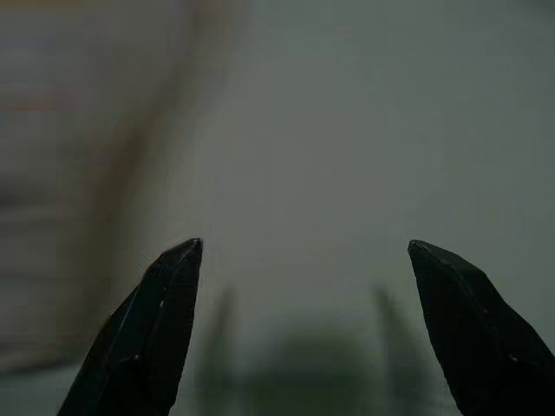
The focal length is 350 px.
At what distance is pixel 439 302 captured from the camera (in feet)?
0.30

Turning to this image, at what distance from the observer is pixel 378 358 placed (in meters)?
0.15

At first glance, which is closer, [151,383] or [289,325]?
[151,383]

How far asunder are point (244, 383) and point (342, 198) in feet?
0.39

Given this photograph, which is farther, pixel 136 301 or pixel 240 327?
pixel 240 327

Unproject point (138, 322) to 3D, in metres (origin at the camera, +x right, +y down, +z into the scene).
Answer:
(-0.028, 0.024, 0.072)

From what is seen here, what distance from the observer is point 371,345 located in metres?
0.16

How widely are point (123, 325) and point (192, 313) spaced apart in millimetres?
29

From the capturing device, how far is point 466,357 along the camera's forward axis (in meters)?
0.08

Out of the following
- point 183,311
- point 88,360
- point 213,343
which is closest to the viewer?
point 88,360

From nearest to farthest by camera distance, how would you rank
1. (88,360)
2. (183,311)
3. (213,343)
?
1. (88,360)
2. (183,311)
3. (213,343)

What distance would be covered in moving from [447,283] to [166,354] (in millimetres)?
68

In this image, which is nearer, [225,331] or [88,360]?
[88,360]

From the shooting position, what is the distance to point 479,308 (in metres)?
0.07

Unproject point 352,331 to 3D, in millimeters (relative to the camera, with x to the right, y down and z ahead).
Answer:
(35, 59, 163)

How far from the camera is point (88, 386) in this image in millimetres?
61

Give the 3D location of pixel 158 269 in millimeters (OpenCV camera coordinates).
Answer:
(-29, 16, 86)

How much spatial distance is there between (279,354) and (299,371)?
0.037 feet

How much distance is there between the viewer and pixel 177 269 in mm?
86

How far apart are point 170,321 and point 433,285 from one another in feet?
0.23

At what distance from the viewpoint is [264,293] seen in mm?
176

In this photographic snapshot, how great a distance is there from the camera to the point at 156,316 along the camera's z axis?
0.07 meters

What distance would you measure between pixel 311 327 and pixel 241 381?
39 mm
